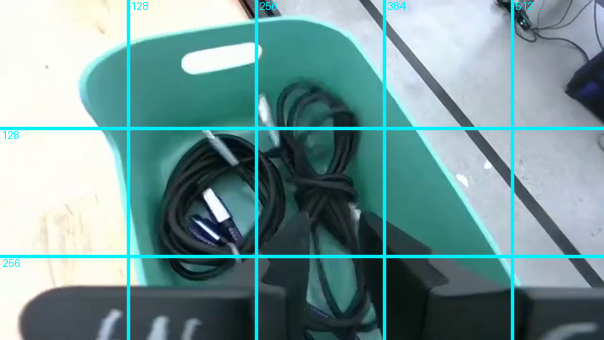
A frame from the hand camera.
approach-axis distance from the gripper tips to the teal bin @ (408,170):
5.5 centimeters
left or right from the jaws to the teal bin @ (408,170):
right
